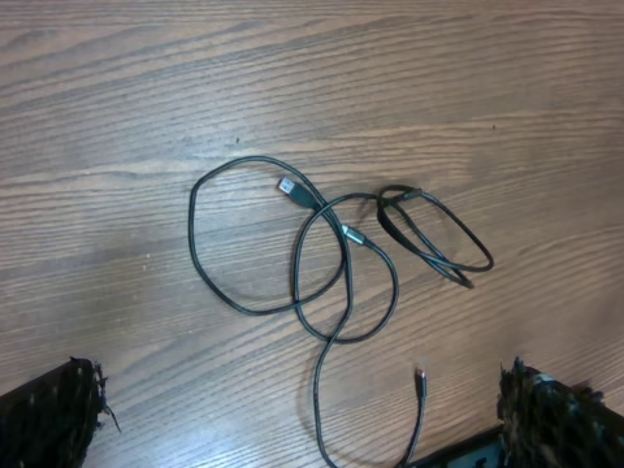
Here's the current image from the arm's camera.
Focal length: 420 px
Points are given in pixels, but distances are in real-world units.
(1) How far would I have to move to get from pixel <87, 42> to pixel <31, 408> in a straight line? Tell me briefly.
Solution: approx 38.1 cm
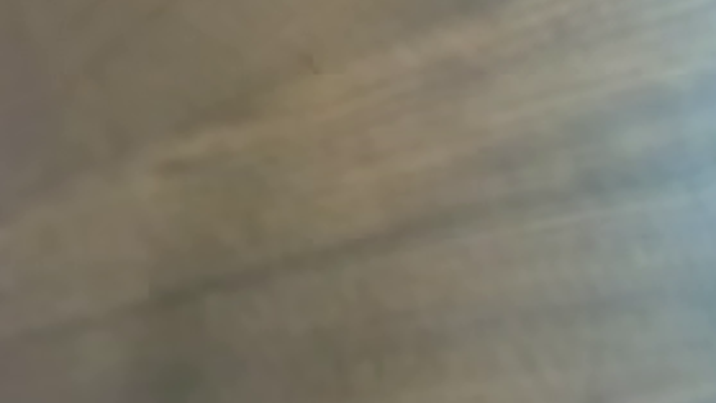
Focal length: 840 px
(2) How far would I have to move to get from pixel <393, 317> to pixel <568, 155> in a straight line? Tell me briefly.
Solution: approx 11.1 cm
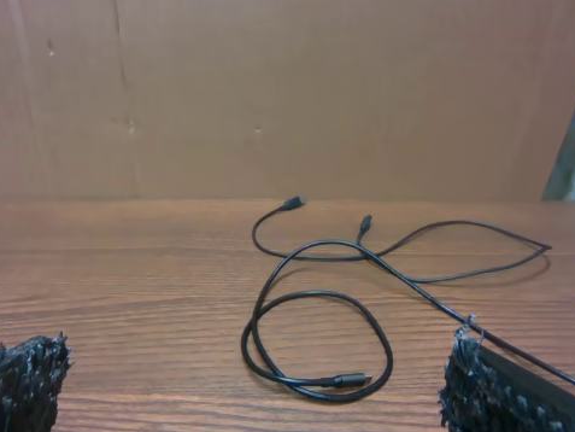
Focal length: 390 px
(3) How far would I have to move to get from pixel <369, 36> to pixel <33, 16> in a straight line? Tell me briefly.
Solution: approx 45.8 cm
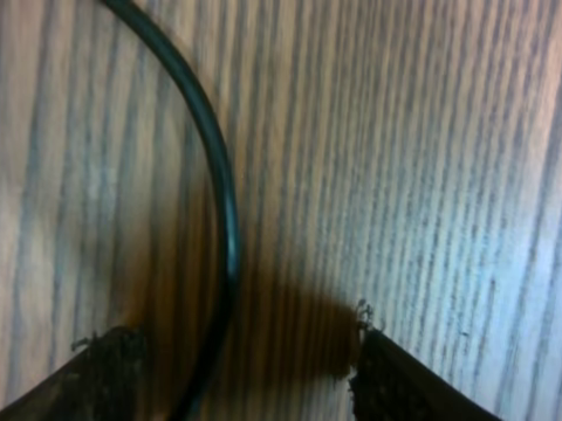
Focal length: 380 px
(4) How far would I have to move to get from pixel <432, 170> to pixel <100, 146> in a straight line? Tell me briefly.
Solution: approx 8.1 cm
